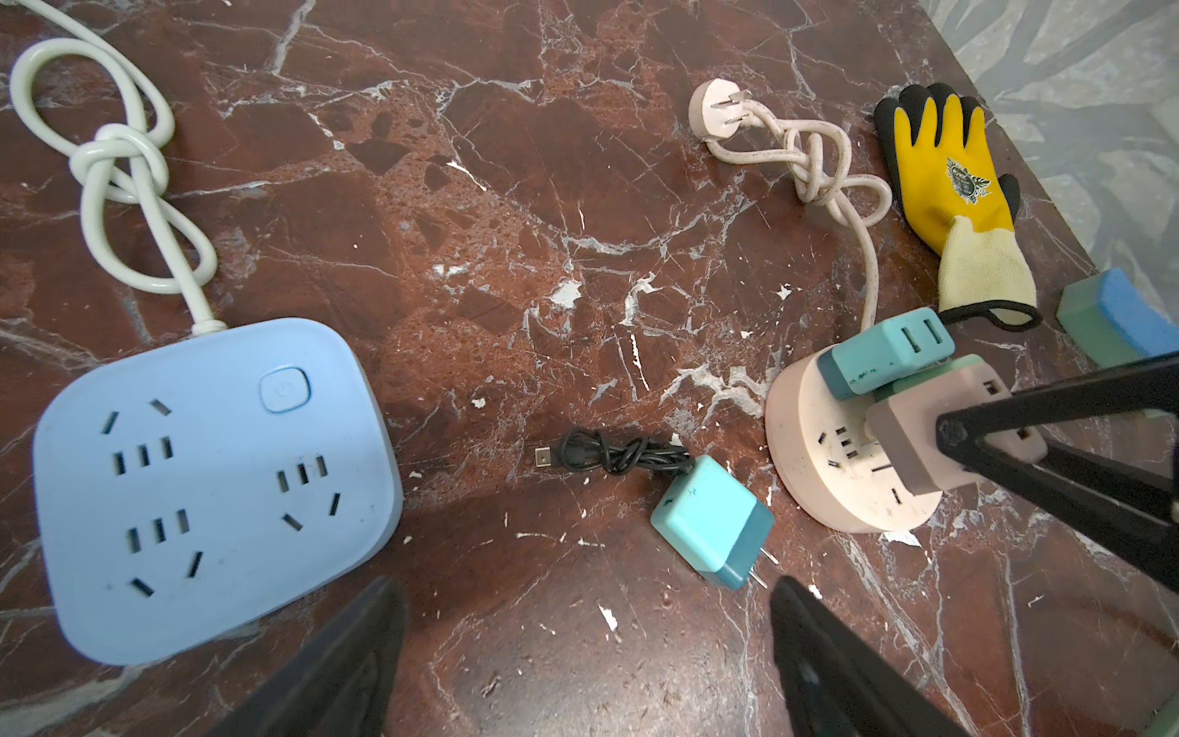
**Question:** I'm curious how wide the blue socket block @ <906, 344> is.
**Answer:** 3 cm

